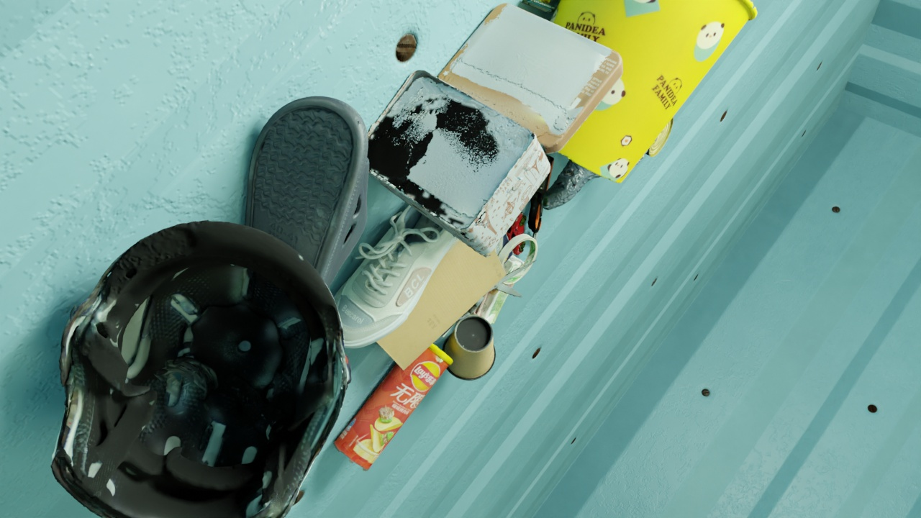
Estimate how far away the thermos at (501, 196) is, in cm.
84.0
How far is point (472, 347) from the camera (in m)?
1.04
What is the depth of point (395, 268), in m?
0.77
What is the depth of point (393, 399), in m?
0.99
